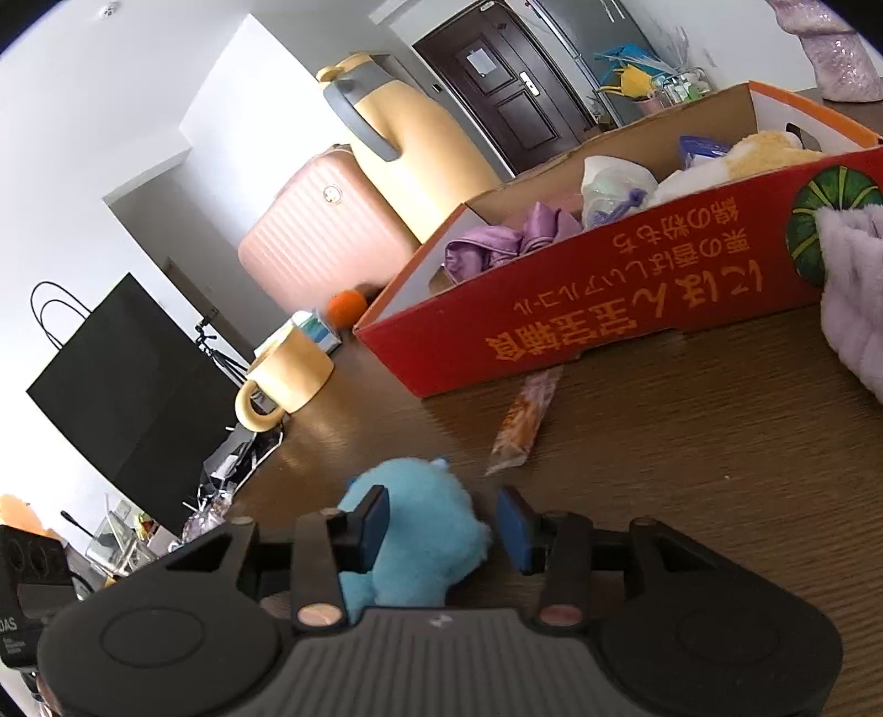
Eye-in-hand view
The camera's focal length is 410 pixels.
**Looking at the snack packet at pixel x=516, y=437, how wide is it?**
1.8 centimeters

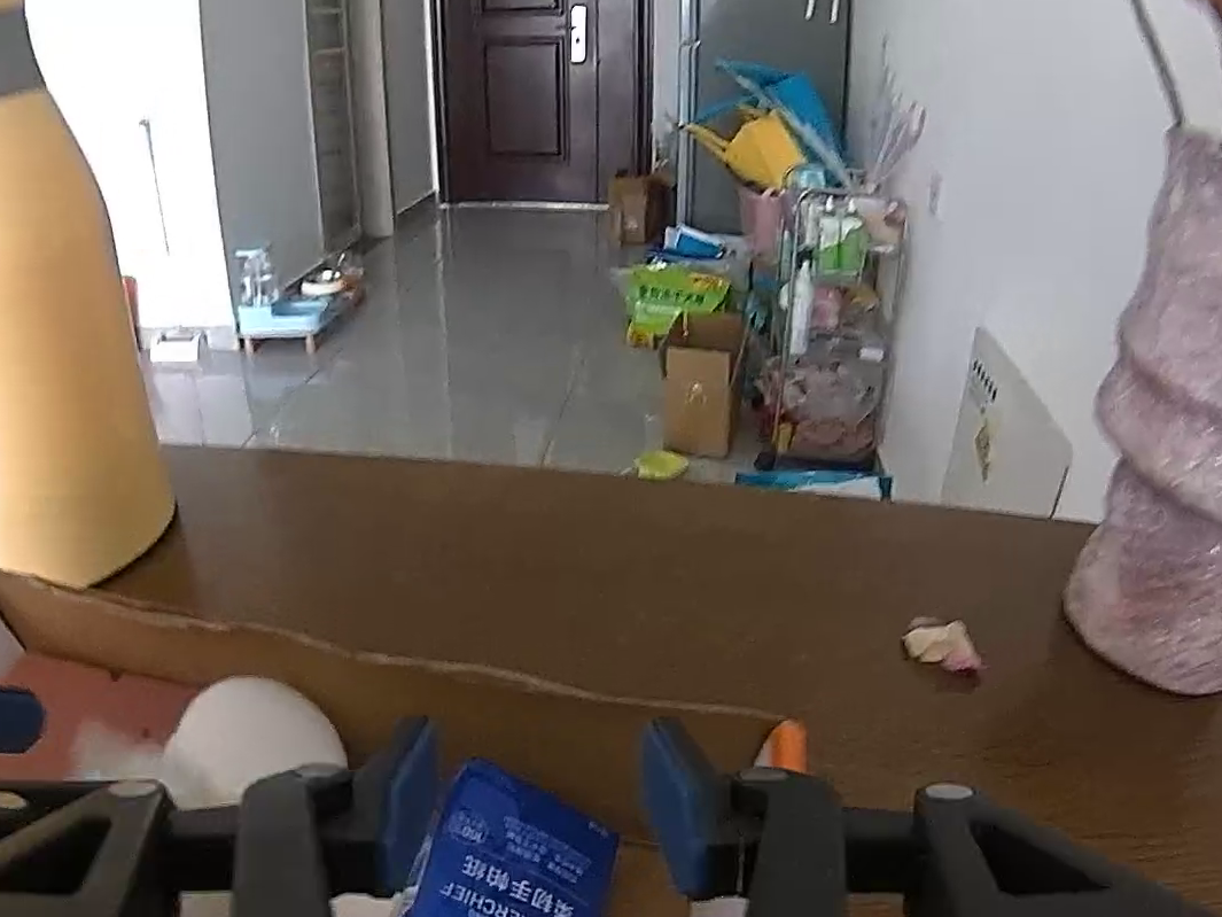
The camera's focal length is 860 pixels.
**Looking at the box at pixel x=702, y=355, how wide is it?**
17.0 centimeters

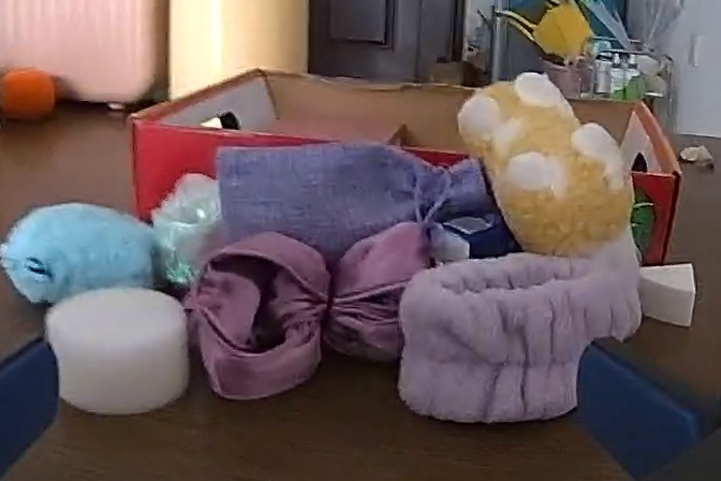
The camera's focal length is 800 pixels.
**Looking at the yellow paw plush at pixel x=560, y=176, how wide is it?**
5.7 centimeters

